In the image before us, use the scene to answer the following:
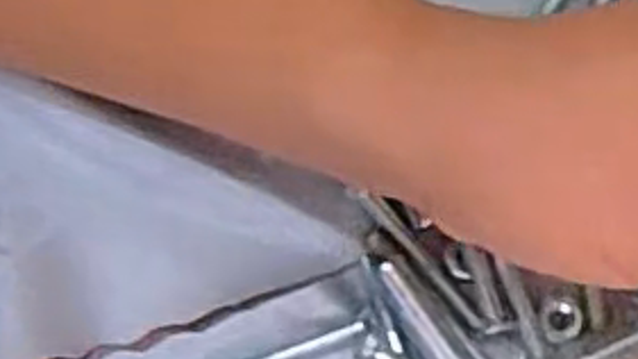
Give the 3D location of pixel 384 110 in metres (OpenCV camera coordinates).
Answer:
(0.015, -0.015, 0.292)

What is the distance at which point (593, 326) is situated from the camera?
374 mm

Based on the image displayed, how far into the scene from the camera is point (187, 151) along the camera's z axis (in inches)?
14.92

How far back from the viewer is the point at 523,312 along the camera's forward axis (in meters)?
0.372

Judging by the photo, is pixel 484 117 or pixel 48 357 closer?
pixel 484 117

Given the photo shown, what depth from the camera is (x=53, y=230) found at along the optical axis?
0.370m

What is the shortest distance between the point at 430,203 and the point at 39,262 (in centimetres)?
12.8

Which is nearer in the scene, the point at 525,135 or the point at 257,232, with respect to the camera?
the point at 525,135

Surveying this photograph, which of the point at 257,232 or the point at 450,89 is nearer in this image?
the point at 450,89

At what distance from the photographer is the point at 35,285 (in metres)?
0.367

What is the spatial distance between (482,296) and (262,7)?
0.118 m

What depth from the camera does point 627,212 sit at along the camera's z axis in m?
0.275

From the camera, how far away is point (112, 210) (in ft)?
1.222

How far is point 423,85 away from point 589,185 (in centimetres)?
4.2

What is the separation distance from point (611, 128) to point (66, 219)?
0.167m

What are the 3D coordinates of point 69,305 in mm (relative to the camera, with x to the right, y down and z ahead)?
(-72, 36, 367)

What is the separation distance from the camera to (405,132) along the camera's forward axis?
0.292 meters

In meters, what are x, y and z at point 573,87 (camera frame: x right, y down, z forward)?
(0.054, -0.019, 0.279)

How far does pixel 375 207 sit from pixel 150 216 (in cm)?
6.5

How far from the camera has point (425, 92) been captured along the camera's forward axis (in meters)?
0.287

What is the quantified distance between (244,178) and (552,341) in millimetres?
101
